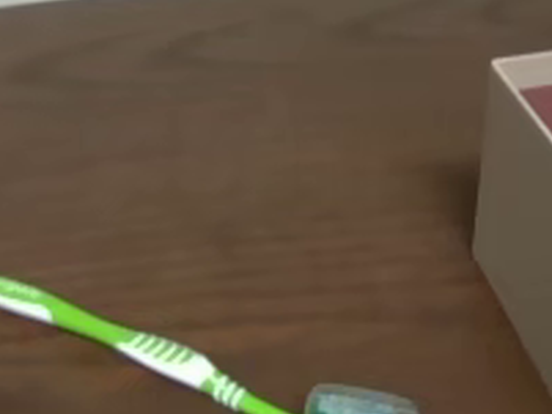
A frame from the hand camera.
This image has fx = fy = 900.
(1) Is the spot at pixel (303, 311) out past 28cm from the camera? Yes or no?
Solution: yes
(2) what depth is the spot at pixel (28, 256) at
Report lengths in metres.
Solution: 0.388m
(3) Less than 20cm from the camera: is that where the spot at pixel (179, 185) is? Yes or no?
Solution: no
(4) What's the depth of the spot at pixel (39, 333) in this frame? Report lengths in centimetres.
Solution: 35.0cm
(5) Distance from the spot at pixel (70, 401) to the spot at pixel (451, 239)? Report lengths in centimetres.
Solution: 16.9cm
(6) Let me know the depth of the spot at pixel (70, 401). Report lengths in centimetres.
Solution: 32.4cm
